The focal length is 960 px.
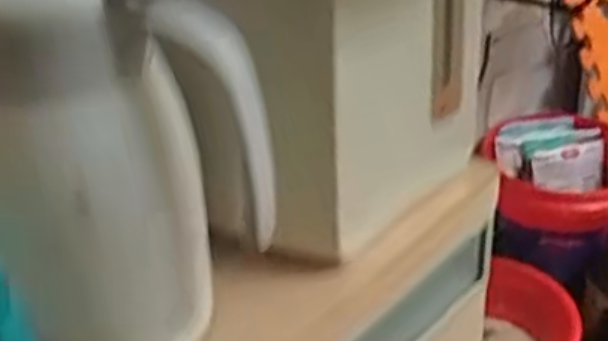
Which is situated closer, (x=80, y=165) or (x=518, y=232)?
(x=80, y=165)

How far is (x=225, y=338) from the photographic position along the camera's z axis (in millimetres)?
561

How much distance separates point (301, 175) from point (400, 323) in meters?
0.134

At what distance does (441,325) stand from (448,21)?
260 mm

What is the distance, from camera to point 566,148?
5.797 feet

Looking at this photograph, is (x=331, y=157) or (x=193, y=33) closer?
(x=193, y=33)

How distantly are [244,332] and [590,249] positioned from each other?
45.63 inches

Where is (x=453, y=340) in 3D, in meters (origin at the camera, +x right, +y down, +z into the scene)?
(0.118, 0.135, 0.766)

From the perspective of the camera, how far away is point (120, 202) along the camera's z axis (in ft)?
1.587

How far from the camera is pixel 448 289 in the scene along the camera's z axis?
2.369 ft

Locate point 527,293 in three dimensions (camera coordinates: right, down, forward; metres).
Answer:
(0.367, 0.202, 1.572)

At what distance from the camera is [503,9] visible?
4.555ft

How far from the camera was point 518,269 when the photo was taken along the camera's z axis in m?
1.576

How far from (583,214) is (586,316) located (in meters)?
0.171

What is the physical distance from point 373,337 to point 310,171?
14.3 cm

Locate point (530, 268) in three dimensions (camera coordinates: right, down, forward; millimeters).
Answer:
(375, 162, 1584)

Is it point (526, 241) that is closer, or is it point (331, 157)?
point (331, 157)

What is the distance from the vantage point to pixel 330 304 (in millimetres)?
592

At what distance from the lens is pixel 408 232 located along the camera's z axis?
2.100 ft

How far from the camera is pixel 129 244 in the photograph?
50.4cm

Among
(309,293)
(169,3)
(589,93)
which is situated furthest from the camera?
(589,93)

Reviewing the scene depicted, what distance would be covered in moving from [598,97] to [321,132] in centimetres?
128.5

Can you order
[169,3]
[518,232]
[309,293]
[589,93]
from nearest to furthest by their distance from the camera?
[169,3] < [309,293] < [518,232] < [589,93]
